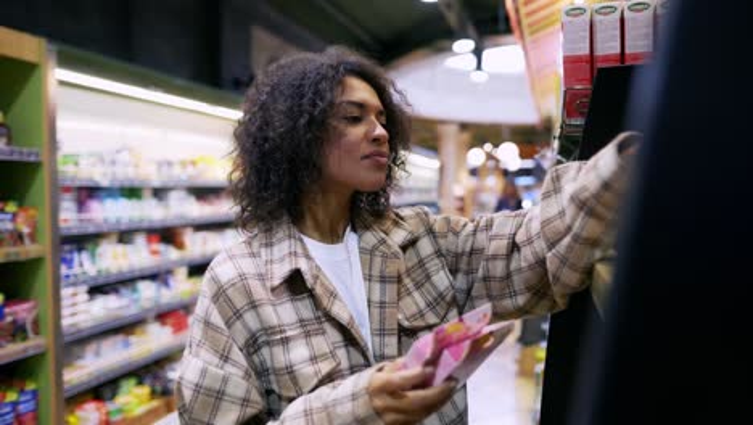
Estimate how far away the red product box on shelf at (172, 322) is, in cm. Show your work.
Opposite edges: (158, 319), (188, 319)
Real span ≈ 24.1 cm
Span in the image = 188 - 158 = 30 px
Focal length ≈ 570 px
Distance from the camera = focal length × real span / span in the image = 570 × 24.1 / 30 = 457.9 cm
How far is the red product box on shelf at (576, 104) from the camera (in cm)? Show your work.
Opposite edges: (576, 88), (576, 124)
Real span ≈ 7.3 cm
Span in the image = 124 - 88 = 36 px
Distance from the camera = focal length × real span / span in the image = 570 × 7.3 / 36 = 115.6 cm
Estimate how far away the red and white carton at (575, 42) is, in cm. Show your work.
Opposite edges: (576, 5), (577, 88)
Real span ≈ 16.2 cm
Span in the image = √((577 - 576)² + (88 - 5)²) = 83 px
Distance from the camera = focal length × real span / span in the image = 570 × 16.2 / 83 = 111.3 cm
